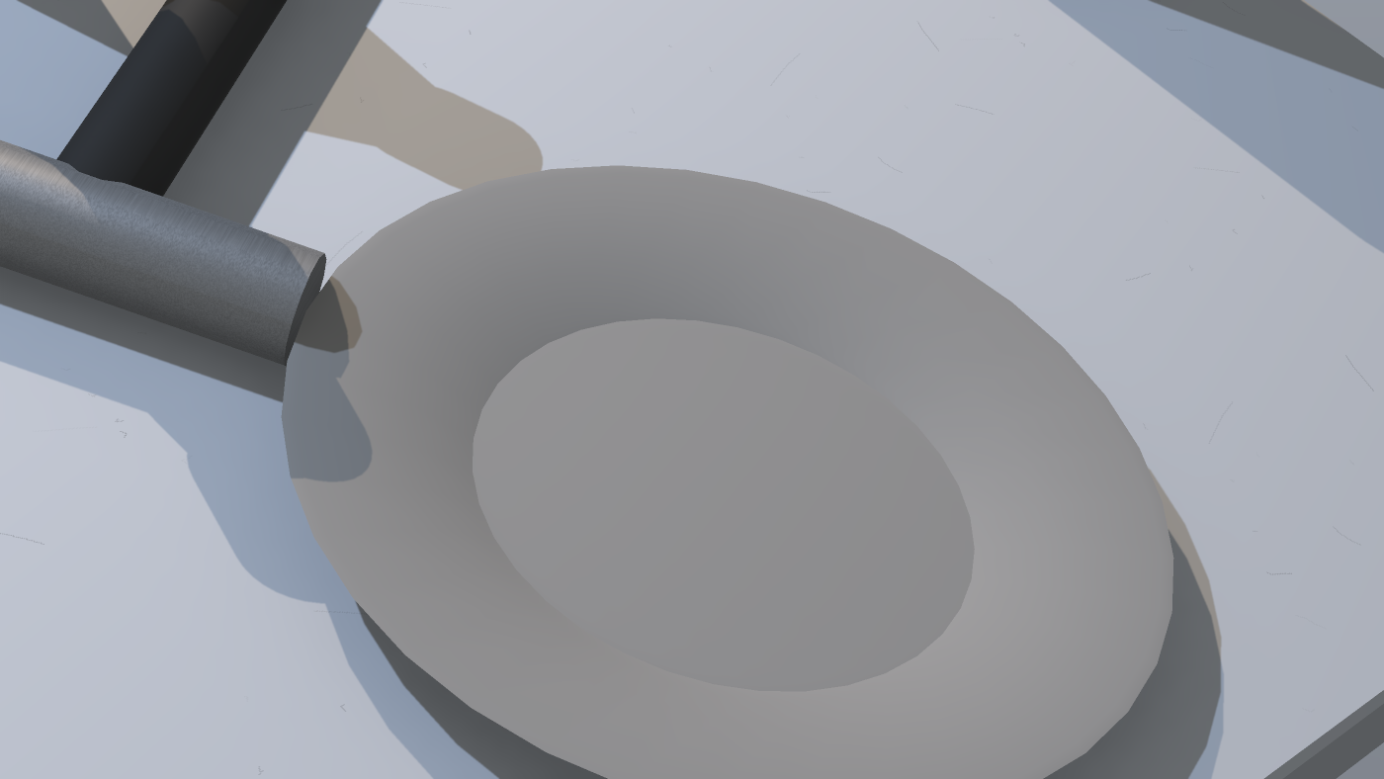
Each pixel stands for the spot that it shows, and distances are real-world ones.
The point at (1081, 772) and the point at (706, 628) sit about 87 millimeters from each other.
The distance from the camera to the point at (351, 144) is 753 millimeters.
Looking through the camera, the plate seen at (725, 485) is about 690 millimeters away.
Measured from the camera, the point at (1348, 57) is 898 millimeters away.
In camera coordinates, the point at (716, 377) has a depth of 716 millimeters.
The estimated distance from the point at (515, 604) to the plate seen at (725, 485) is 70 millimeters.
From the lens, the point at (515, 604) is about 641 millimeters away.
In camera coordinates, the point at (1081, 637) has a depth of 670 millimeters.
